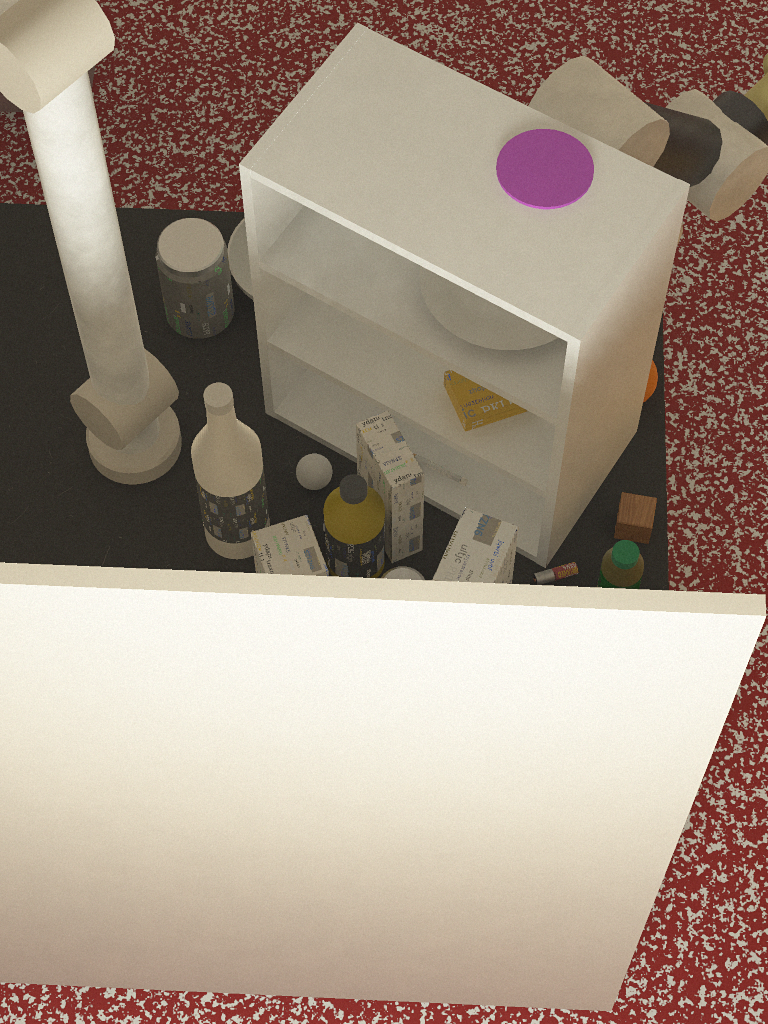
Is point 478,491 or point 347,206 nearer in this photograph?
point 347,206

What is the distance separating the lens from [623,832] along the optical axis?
2168 mm

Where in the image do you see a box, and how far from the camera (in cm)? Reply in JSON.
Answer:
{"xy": [393, 482], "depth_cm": 213.7}

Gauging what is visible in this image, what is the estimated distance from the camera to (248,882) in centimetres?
239.1

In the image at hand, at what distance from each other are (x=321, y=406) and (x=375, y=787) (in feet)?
1.688

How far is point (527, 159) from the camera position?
1.965m

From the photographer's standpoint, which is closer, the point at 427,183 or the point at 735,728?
the point at 427,183

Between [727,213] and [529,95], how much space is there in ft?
4.428

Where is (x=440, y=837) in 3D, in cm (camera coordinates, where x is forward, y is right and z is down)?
(221.2, 6.3, 36.3)

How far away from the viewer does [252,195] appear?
200.1cm

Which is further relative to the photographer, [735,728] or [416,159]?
[735,728]

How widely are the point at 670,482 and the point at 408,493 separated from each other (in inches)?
46.33

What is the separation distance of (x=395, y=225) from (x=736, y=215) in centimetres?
170.6

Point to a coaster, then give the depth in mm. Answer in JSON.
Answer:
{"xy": [545, 169], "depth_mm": 1959}

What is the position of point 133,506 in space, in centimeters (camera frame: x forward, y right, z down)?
(232.9, -29.4, -0.6)

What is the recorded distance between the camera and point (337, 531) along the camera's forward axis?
2173 mm

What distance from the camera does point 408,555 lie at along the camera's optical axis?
2295 millimetres

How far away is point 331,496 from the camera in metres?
2.183

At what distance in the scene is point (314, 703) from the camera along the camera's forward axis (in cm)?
188.8
